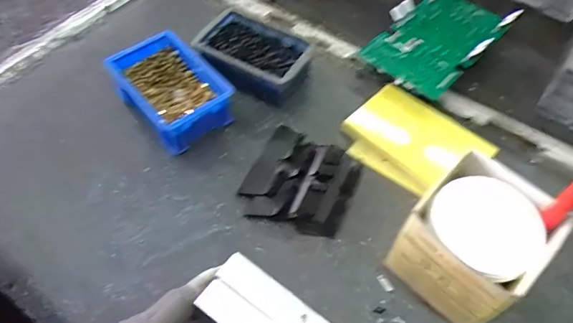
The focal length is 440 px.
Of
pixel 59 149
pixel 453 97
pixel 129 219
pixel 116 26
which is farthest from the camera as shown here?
pixel 116 26

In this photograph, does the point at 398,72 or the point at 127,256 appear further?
the point at 398,72

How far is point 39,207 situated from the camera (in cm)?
51.1

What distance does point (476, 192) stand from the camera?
41.1 centimetres

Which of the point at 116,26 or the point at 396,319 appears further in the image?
the point at 116,26

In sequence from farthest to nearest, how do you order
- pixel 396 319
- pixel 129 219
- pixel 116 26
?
1. pixel 116 26
2. pixel 129 219
3. pixel 396 319

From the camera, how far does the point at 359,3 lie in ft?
2.492

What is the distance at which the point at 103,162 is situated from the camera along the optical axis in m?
0.544

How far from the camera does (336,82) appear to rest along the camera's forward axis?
655 millimetres

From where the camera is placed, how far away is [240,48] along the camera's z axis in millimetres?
613

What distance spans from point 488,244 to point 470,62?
1.020 feet

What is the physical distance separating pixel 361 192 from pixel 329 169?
0.046m

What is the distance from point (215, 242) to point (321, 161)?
15.4 cm

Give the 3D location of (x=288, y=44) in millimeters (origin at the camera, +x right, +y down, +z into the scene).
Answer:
(3, -164, 622)

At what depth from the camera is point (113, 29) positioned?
710 millimetres

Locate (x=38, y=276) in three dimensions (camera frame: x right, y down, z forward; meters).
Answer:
(-0.258, 0.119, 0.460)

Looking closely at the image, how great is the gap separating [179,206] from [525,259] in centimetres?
35.4

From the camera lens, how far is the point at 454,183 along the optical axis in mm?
416

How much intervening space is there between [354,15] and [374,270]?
0.447 meters

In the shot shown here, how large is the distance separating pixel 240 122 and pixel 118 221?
0.192 meters

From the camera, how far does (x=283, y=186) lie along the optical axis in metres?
0.509

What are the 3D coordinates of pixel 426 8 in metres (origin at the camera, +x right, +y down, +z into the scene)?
(0.214, -0.233, 0.678)
